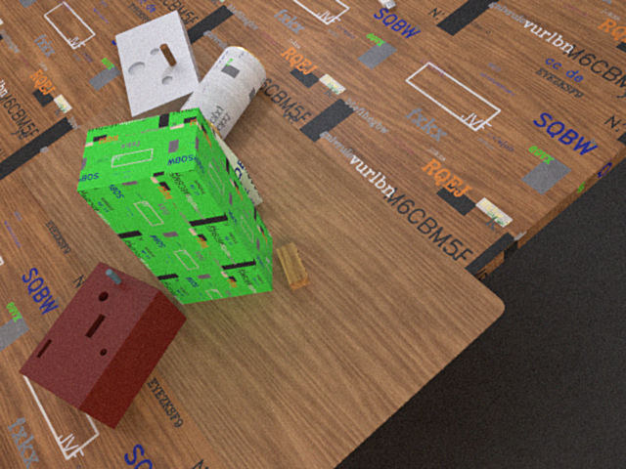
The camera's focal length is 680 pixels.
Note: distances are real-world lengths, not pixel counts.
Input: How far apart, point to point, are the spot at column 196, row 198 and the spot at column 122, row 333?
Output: Around 18.1cm
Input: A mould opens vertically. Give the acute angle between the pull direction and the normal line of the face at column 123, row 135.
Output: Around 0 degrees
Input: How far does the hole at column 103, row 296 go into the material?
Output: Around 1.2cm
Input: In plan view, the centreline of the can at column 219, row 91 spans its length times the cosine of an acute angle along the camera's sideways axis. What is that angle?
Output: Around 61 degrees
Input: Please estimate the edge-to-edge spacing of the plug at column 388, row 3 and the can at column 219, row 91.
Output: Around 19.7cm
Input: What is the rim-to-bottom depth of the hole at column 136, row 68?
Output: Around 0.4cm
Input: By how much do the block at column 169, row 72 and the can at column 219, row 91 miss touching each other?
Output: Around 0.8cm
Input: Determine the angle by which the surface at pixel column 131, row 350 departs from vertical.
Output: Around 0 degrees
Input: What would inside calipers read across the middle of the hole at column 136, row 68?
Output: Around 2.6cm
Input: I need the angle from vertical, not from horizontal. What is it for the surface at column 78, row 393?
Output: Around 90 degrees
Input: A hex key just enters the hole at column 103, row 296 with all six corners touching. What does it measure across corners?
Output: Around 1.2cm
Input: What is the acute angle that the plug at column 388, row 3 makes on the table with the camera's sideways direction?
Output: Around 68 degrees
